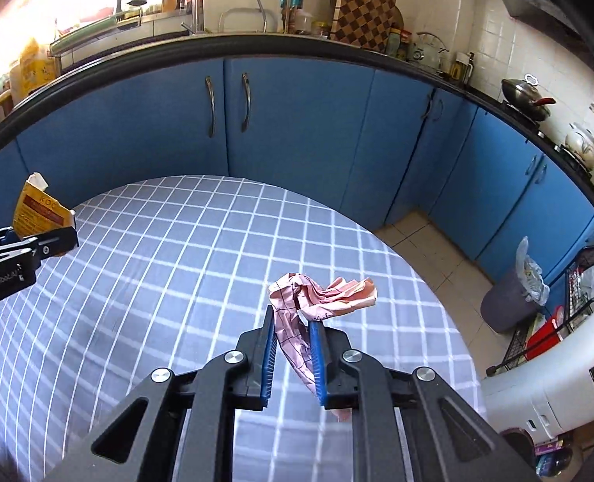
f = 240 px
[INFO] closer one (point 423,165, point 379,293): Point 379,293
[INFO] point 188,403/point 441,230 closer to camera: Point 188,403
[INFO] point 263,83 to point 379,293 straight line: 39.7 cm
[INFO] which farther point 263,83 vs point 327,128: Point 327,128
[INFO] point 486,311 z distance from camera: 85.2 cm
